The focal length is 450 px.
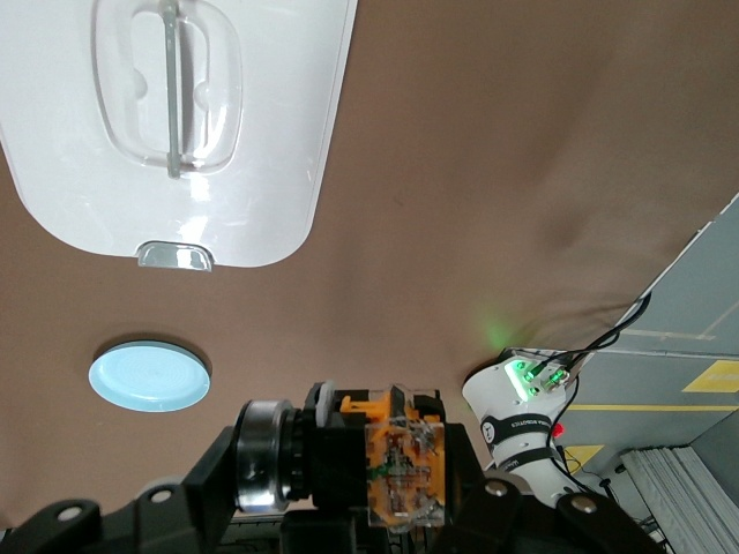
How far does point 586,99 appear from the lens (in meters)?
0.54

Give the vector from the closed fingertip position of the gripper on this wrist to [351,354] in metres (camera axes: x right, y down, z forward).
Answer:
(-0.026, 0.077, 0.640)

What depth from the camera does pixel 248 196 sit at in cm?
38.7

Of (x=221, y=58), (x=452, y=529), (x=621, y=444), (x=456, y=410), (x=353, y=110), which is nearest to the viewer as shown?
(x=452, y=529)

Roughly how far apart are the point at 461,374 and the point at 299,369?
1.064 ft

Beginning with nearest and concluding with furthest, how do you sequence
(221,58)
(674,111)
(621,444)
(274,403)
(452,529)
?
1. (452,529)
2. (274,403)
3. (221,58)
4. (674,111)
5. (621,444)

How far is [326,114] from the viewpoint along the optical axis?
1.150 feet

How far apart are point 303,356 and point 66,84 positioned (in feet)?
1.83

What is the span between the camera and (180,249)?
41.0 cm

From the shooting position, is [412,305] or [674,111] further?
[412,305]

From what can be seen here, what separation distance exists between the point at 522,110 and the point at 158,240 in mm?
430

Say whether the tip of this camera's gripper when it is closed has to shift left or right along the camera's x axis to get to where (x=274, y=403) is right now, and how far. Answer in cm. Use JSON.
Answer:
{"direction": "left", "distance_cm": 2.1}

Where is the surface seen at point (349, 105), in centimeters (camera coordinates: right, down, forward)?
(-2.5, -19.3, 49.7)

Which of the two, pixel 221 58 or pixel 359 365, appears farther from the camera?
pixel 359 365

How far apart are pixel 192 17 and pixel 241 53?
0.119 feet

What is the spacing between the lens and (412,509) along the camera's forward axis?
0.430ft

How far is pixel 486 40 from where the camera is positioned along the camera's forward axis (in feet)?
1.56

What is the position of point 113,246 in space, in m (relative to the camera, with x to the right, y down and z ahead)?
(-0.232, -0.029, 0.398)

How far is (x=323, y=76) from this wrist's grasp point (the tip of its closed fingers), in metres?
0.27

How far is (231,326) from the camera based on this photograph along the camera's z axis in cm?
70.9

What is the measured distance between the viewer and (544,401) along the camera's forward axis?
0.82 m

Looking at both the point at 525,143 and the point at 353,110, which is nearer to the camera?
the point at 353,110

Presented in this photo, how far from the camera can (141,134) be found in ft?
1.11

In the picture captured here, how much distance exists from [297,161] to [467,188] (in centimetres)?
29.3

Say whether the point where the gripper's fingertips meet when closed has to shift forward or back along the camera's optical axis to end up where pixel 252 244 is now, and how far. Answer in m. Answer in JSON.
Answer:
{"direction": "forward", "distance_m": 0.256}

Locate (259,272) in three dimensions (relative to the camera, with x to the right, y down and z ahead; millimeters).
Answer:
(-162, -8, 641)

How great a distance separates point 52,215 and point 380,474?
37.7 cm
